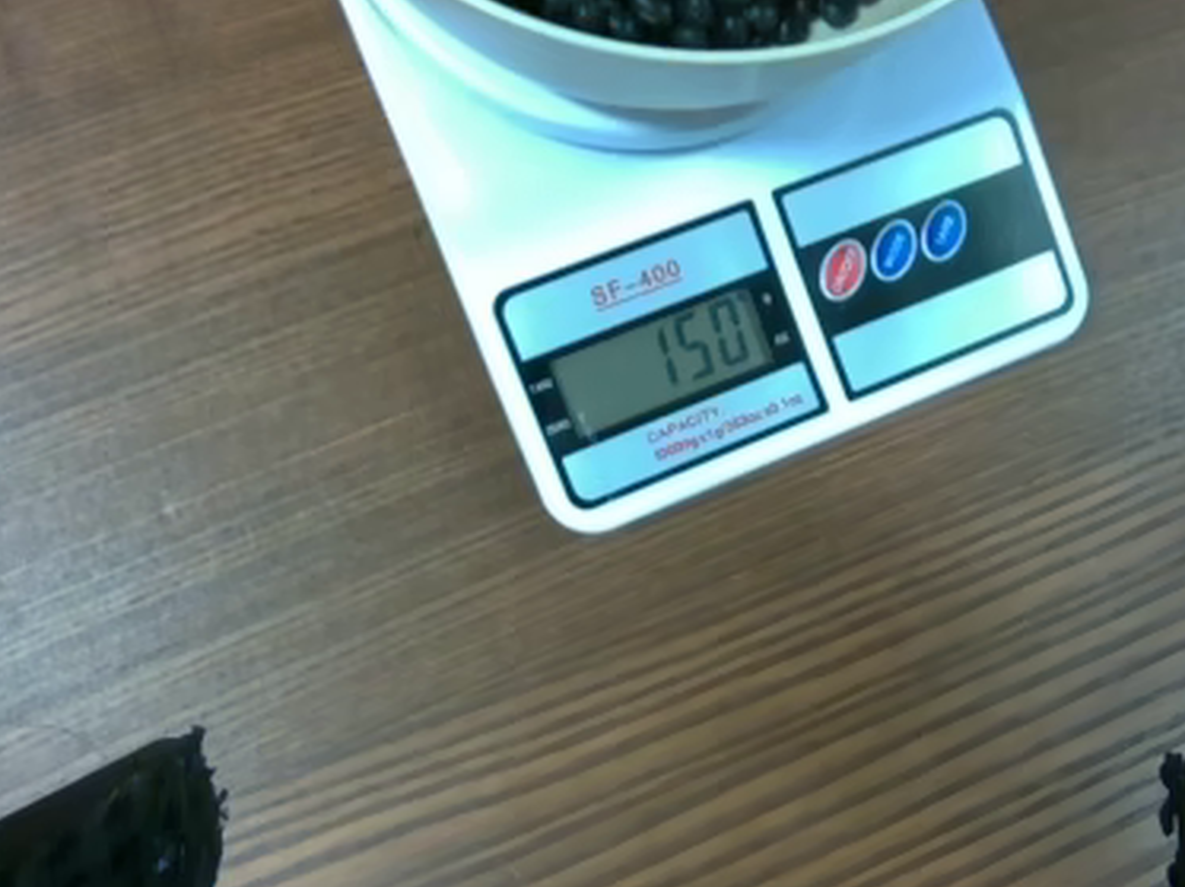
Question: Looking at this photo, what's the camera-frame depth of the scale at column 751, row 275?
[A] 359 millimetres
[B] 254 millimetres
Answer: [B]

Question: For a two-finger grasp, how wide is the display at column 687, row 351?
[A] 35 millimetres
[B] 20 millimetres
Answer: [B]

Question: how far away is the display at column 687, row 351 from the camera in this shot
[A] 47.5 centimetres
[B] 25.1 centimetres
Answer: [B]

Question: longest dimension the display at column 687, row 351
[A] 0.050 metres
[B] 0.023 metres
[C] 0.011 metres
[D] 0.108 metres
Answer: [A]

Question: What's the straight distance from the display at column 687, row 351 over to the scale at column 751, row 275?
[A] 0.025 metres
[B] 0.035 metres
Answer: [A]

